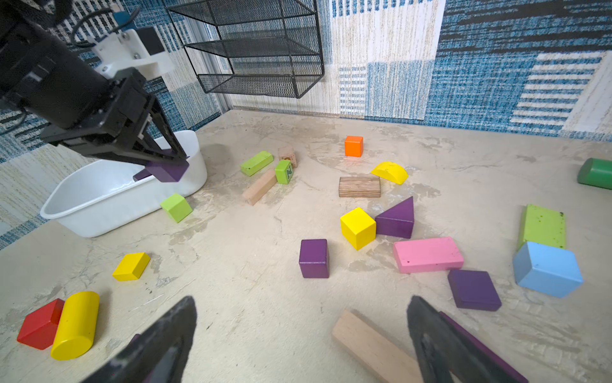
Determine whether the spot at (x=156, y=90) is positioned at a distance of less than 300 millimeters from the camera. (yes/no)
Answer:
no
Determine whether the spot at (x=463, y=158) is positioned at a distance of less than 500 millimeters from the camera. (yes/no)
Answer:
yes
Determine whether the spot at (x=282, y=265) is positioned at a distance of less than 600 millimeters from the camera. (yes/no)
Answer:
yes
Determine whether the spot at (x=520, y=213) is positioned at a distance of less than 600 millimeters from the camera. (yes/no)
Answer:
yes
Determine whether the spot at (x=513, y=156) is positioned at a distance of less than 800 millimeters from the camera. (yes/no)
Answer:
yes
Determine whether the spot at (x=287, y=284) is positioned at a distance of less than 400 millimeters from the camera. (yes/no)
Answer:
yes
